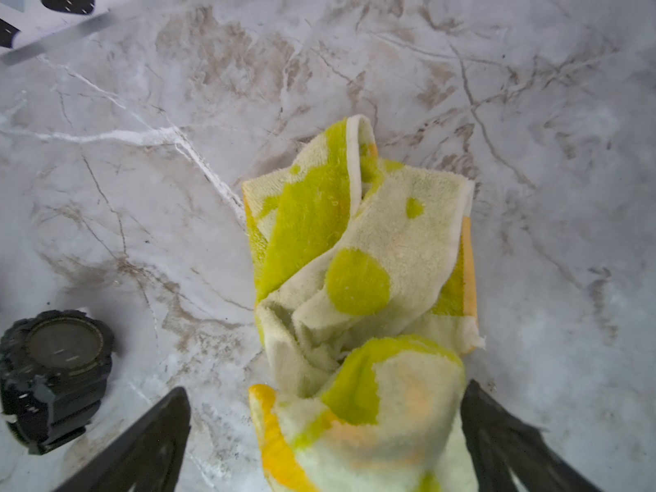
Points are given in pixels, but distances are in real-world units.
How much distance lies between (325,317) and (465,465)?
0.266ft

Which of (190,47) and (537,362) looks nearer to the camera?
(537,362)

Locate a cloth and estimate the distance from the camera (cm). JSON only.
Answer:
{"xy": [365, 255], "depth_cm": 13.9}

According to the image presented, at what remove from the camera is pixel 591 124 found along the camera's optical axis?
0.154m

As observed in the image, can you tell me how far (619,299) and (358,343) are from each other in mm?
135

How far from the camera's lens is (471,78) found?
0.170 metres

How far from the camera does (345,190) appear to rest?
15.3 cm

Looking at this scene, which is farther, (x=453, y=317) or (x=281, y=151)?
(x=281, y=151)

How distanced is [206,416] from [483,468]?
0.533 ft

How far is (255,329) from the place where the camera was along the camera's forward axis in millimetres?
180

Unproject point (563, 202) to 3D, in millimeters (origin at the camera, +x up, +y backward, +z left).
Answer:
(22, -152, -130)

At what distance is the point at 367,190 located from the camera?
15.1cm

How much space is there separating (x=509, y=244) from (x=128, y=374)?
0.854 feet

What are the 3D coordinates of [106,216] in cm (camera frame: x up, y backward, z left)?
(2.2, -21.5, 17.4)

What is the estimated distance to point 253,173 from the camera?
0.194m

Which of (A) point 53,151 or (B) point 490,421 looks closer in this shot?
(B) point 490,421

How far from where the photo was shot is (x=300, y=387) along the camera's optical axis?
0.454 feet

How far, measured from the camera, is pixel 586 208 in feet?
0.489
